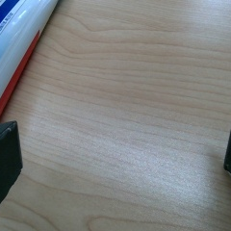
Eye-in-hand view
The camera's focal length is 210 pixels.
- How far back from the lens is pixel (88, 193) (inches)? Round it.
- It's roughly 4 in from the lens.
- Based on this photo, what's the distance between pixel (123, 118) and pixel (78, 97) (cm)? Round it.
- My estimate is 3 cm.
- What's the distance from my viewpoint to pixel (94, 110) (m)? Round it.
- Roughly 0.12 m from the viewpoint.
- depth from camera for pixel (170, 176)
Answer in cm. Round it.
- It's about 10 cm away.
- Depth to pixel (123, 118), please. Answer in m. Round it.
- Somewhere near 0.12 m.
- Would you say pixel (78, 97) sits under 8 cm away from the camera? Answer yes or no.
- no
